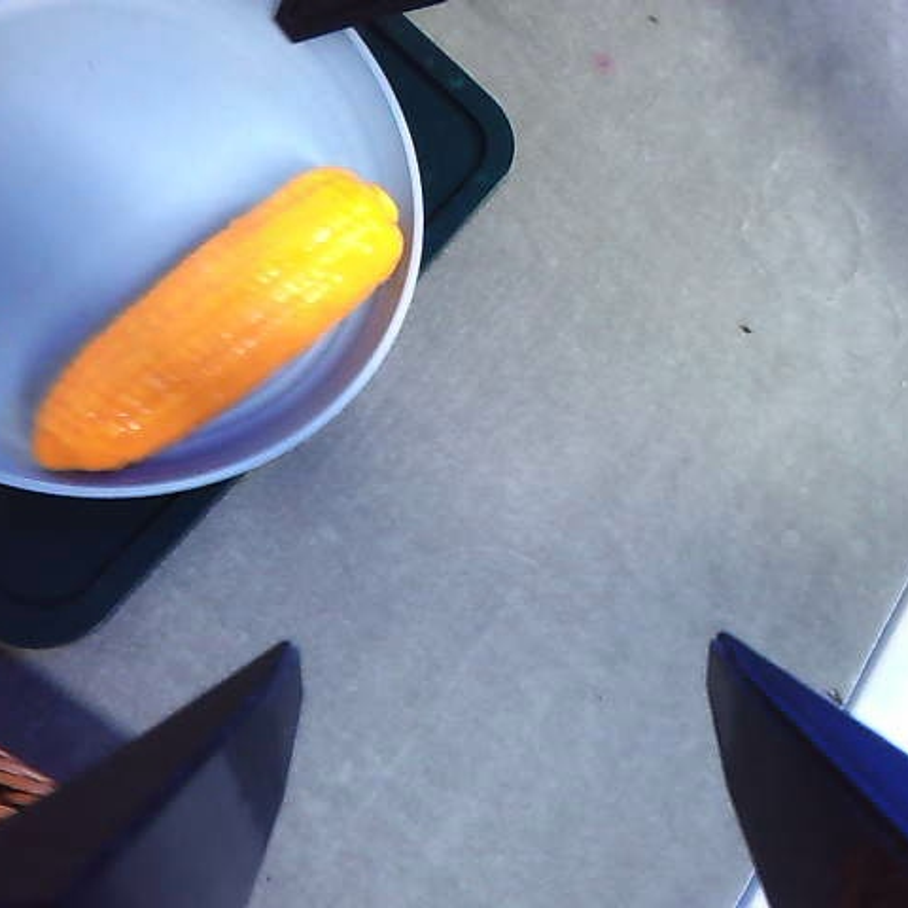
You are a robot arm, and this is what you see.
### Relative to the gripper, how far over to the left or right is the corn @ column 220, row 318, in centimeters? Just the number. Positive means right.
-8.8

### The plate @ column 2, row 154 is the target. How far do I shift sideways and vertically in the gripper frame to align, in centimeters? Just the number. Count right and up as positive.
[-16.7, 6.4]

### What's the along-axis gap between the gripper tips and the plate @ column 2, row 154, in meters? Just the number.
0.196

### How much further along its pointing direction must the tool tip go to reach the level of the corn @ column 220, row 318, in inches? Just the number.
6.0

